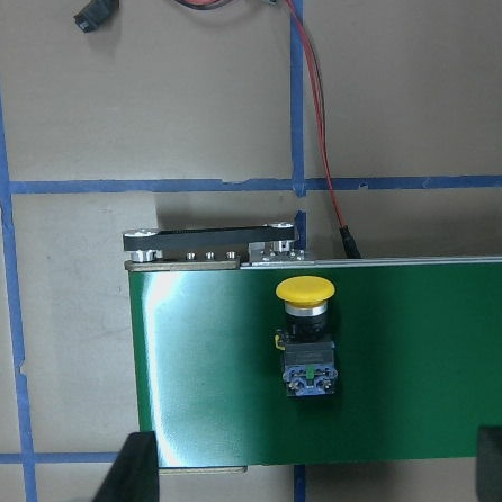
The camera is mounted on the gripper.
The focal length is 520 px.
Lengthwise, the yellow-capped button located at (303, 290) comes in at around 40 mm.
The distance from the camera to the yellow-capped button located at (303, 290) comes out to 354 mm.
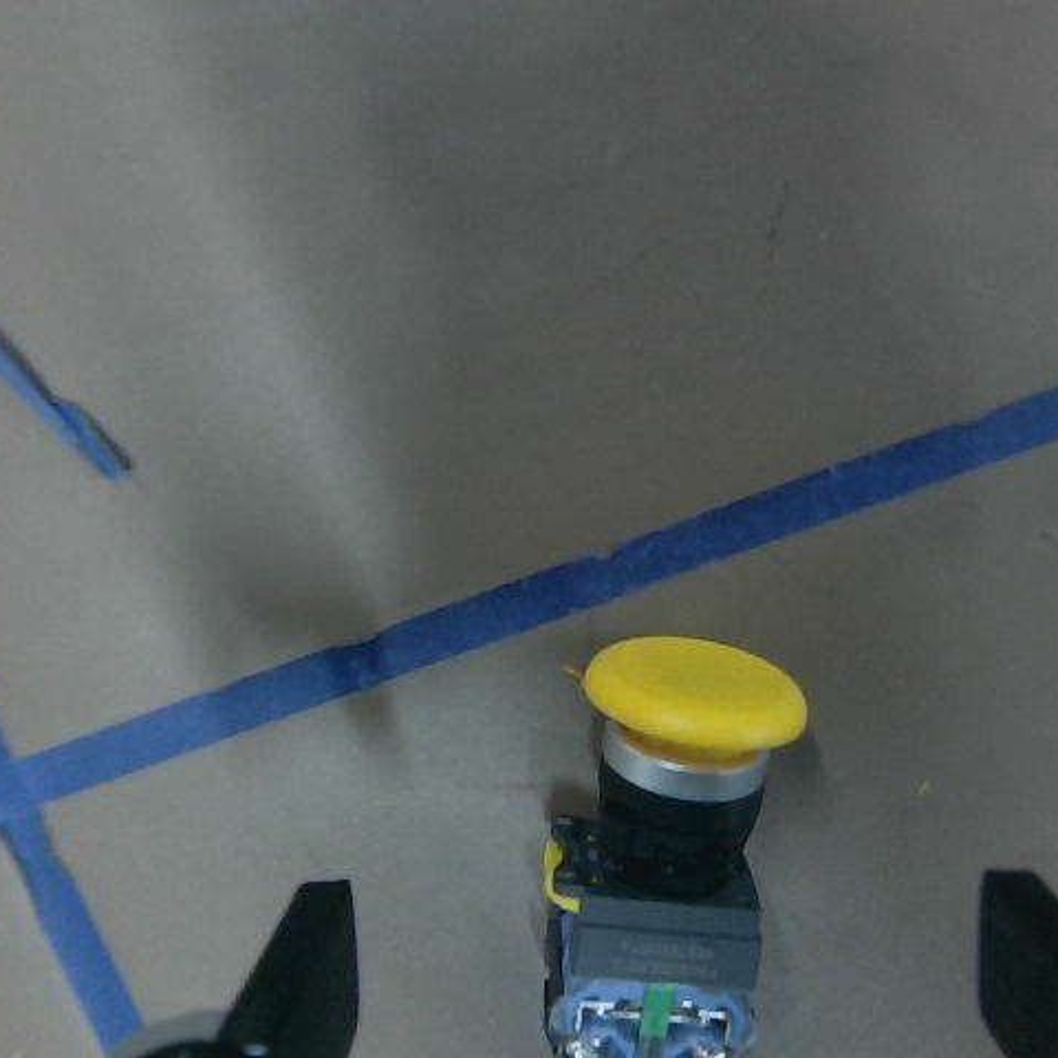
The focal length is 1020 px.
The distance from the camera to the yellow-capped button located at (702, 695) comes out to 160 mm.
